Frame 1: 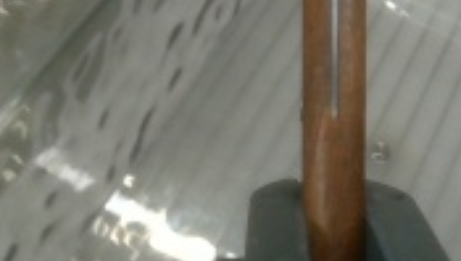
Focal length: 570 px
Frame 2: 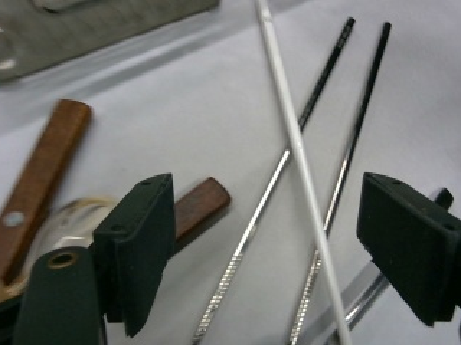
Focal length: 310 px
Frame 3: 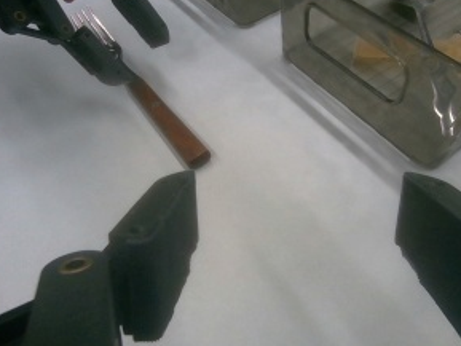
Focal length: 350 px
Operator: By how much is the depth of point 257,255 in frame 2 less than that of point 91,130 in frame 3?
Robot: 11.6 centimeters.
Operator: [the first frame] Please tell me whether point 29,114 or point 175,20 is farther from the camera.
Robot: Point 175,20.
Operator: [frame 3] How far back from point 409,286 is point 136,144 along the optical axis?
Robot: 8.0 centimeters.
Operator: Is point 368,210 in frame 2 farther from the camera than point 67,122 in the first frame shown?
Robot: No.
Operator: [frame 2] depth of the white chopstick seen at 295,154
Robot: 17.4 centimeters.
